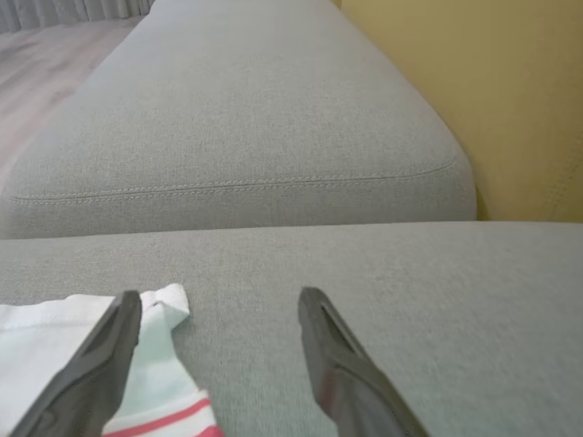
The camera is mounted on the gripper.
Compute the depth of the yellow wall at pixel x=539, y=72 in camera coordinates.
41.5 centimetres
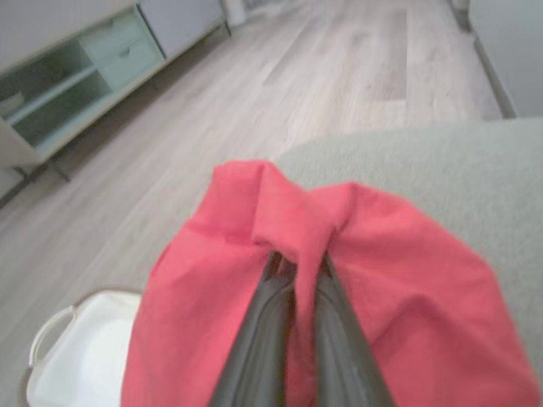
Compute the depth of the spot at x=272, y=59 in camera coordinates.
174.4 centimetres
